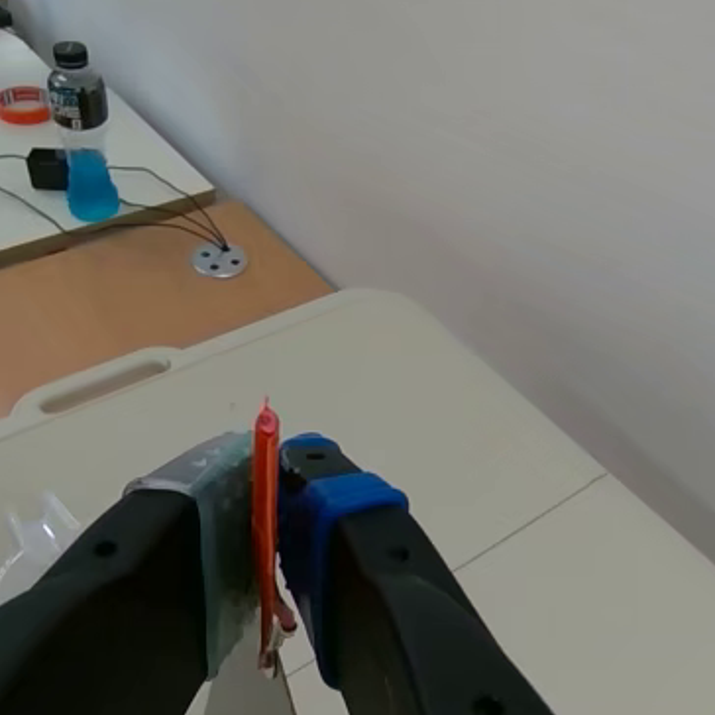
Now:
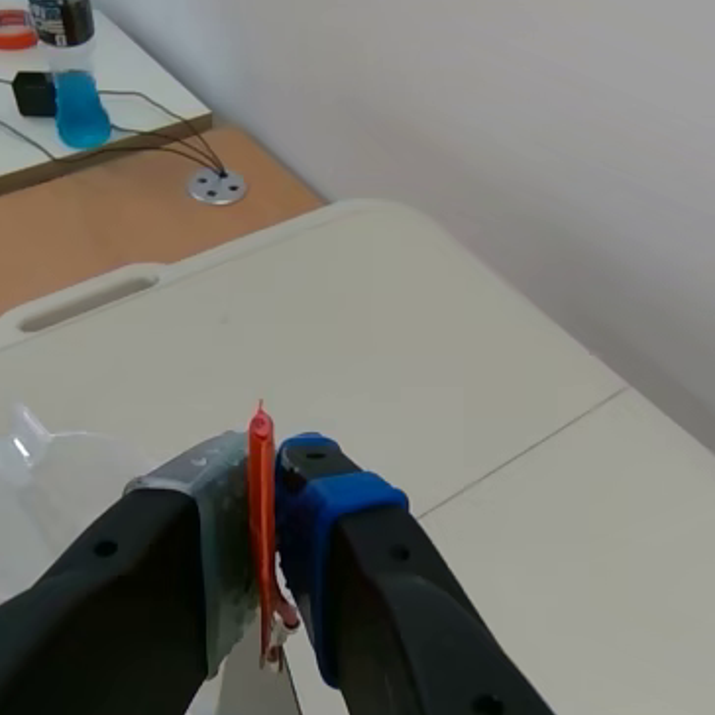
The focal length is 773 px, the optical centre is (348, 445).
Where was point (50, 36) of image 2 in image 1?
[66, 120]
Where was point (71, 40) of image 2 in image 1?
[86, 124]
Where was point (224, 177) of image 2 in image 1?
[227, 251]
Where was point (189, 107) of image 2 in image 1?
[193, 183]
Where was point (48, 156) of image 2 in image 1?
[58, 228]
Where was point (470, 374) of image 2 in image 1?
[461, 459]
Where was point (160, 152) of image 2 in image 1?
[164, 227]
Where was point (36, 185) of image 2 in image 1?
[46, 256]
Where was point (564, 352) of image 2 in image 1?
[548, 438]
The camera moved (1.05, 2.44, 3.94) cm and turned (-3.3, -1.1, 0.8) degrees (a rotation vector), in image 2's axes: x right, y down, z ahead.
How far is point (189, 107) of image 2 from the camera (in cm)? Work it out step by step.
Match in image 1: (193, 183)
Lens distortion: small
With the camera's turn undone = (193, 183) rotated by (3.3, 1.1, -0.8) degrees = (201, 136)
Shift in y = 136 - 107 = 29 px
Pixels from centre = 136 - 445 = -309 px
Depth = (focal length * move down - pixels from centre * move ahead) / shift = (773 * 2.44 - (-309) * 3.94) / 29 = (1886.12 - (-1217.46)) / 29 = 3103.58 / 29 = 107.0 cm
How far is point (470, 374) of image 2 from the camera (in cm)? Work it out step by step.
Match in image 1: (461, 459)
Lens distortion: small
With the camera's turn undone = (461, 459) rotated by (3.3, 1.1, -0.8) degrees = (476, 413)
Shift in y = 413 - 374 = 39 px
Pixels from centre = 413 - 445 = -32 px
Depth = (focal length * move down - pixels from centre * move ahead) / shift = (773 * 2.44 - (-32) * 3.94) / 39 = (1886.12 - (-126.08)) / 39 = 2012.2 / 39 = 51.6 cm
